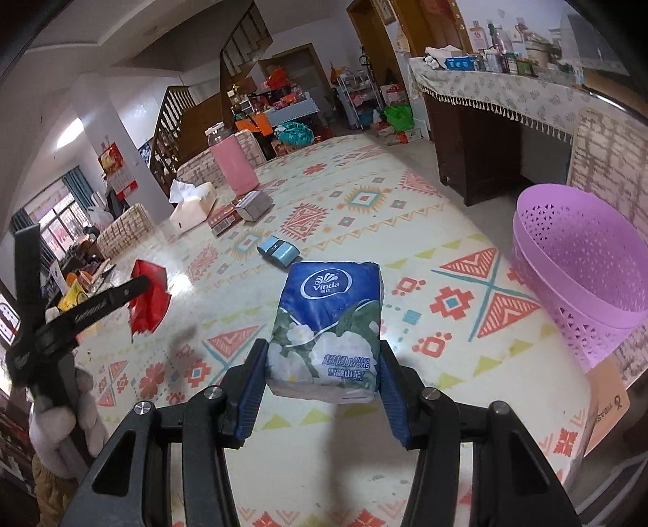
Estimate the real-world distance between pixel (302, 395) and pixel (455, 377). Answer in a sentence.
The real-world distance between pixel (302, 395) and pixel (455, 377) is approximately 4.1 inches.

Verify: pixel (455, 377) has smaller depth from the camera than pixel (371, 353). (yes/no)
No

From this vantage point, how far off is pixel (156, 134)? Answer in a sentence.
The depth at pixel (156, 134) is 106.9 inches.

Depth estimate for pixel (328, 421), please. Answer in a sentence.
The distance between the lens and pixel (328, 421) is 6.0 inches.

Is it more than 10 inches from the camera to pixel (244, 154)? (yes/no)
Yes

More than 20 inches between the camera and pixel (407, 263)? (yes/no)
No

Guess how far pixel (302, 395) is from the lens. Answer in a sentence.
From the lens, pixel (302, 395) is about 4.2 inches away.

